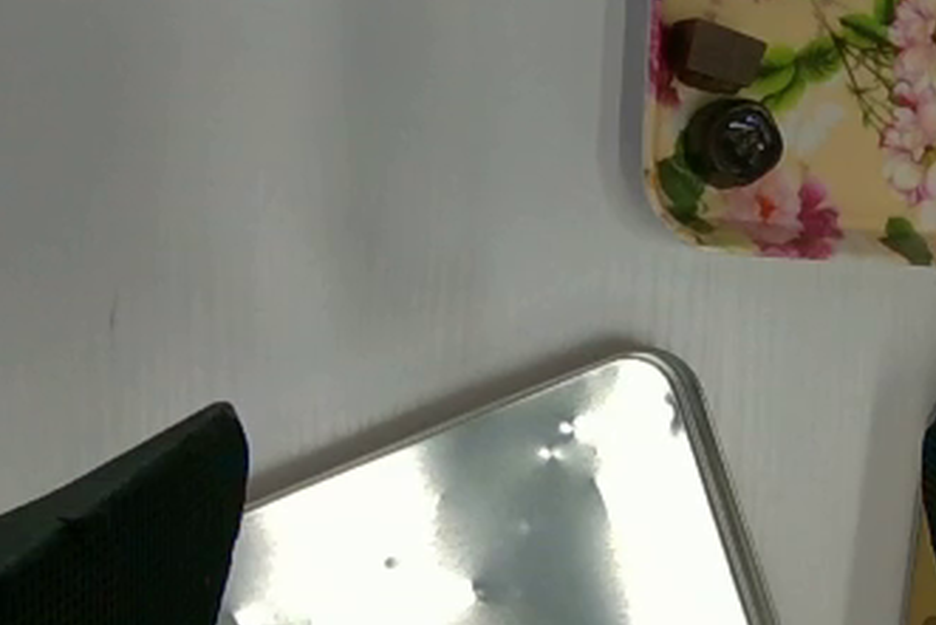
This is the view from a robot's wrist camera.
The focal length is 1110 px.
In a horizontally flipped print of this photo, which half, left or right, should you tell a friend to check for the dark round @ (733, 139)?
left
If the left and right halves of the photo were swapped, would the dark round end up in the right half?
no
